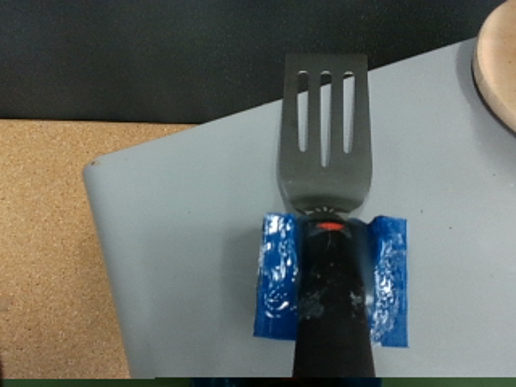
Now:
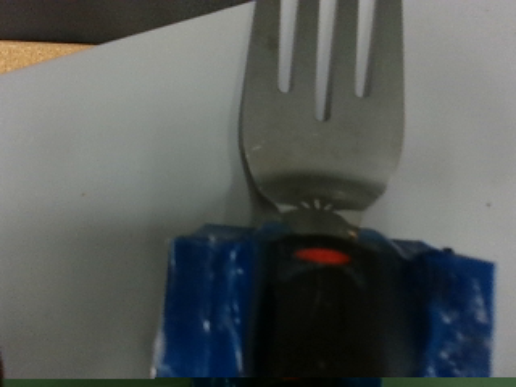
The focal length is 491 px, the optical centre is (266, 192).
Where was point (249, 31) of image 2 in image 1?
[280, 117]
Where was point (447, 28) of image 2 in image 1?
[396, 113]
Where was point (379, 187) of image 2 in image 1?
[359, 201]
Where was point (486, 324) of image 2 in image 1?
[403, 245]
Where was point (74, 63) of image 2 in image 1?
[179, 138]
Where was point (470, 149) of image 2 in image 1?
[411, 181]
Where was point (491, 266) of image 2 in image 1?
[405, 220]
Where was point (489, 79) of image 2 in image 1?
[421, 142]
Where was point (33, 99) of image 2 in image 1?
[156, 159]
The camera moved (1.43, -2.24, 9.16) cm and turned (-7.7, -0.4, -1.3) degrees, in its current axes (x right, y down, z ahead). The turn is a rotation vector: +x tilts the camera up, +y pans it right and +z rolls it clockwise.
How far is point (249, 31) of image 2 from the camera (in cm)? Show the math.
In image 1: (280, 117)
Lens distortion: small
Corrected for the turn = (280, 117) rotated by (7.7, 0.4, 1.3) degrees = (286, 48)
Disparity in x = 286 − 249 = 37 px
Pixels from centre = 286 − 266 = 20 px
Depth = (focal length × move right − pixels from centre × move ahead) ÷ disparity = (491 × 1.43 − 20 × 9.16) ÷ 37 = (702.13 − 183.2) ÷ 37 = 518.93 ÷ 37 = 14.0 cm
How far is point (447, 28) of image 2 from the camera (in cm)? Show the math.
In image 1: (396, 113)
Lens distortion: small
Corrected for the turn = (396, 113) rotated by (7.7, 0.4, 1.3) degrees = (406, 46)
Disparity in x = 406 − 447 = -41 px
Pixels from centre = 406 − 266 = 140 px
Depth = (focal length × move right − pixels from centre × move ahead) ÷ disparity = (491 × 1.43 − 140 × 9.16) ÷ (-41) = (702.13 − 1282.4) ÷ (-41) = -580.27 ÷ (-41) = 14.2 cm
